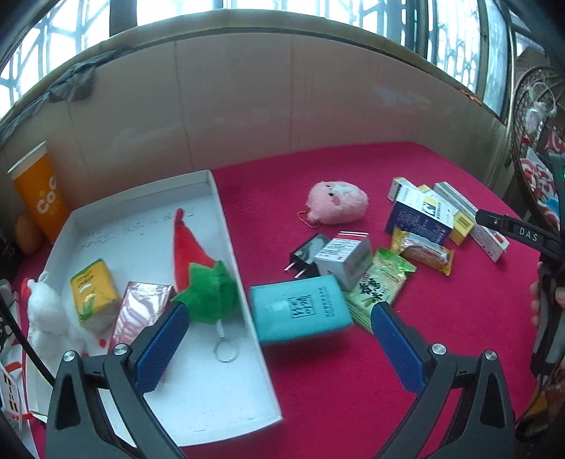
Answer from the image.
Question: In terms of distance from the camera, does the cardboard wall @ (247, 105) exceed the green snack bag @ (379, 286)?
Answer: yes

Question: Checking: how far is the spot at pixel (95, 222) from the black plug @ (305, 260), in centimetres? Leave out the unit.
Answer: 32.2

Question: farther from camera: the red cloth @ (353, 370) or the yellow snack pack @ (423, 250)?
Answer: yellow snack pack

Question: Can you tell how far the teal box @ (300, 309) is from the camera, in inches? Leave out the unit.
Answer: 6.3

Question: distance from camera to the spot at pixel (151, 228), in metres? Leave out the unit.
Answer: 0.255

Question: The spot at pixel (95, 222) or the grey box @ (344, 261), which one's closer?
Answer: grey box @ (344, 261)

